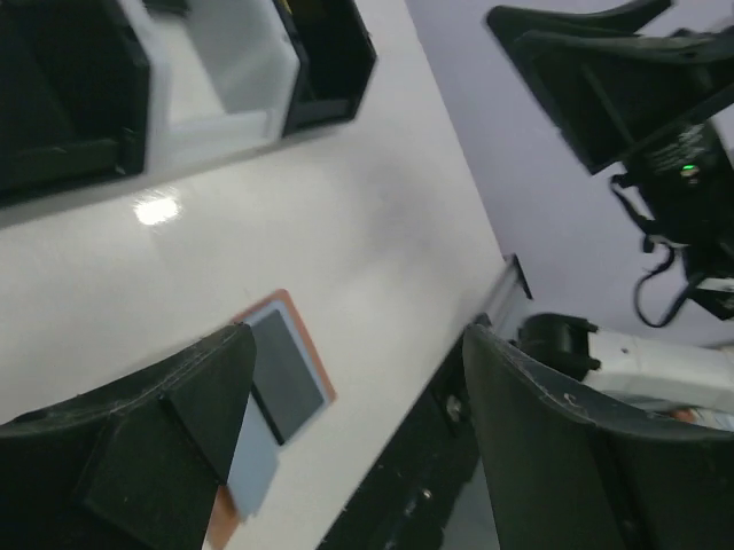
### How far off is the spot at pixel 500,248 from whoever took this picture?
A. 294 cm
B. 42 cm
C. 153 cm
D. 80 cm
D

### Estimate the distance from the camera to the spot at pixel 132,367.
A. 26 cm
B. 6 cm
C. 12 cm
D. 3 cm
A

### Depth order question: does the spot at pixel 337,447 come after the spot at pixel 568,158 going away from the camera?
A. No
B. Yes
A

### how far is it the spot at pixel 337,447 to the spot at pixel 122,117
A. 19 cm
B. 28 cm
B

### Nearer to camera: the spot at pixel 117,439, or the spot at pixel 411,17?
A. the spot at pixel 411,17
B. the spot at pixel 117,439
B

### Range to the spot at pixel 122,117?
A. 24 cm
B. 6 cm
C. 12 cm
A

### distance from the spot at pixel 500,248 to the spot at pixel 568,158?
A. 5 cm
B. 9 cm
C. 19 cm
C

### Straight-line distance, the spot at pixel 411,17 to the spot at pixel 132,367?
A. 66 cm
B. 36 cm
A

